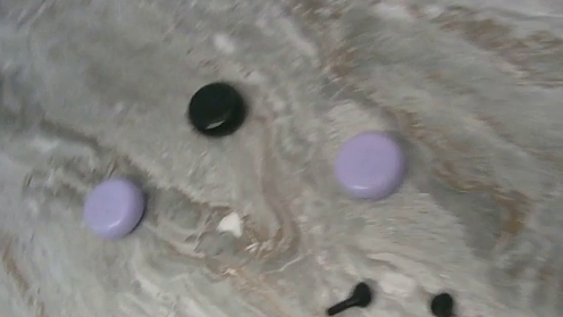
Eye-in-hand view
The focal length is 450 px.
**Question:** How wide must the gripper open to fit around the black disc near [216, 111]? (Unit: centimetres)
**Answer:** ~5 cm

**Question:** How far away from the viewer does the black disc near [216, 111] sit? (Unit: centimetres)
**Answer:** ~35 cm

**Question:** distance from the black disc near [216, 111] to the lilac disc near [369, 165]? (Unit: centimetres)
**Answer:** ~14 cm

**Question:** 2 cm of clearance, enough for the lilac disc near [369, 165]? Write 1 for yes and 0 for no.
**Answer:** 0

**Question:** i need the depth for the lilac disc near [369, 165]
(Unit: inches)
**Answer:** ~12 in

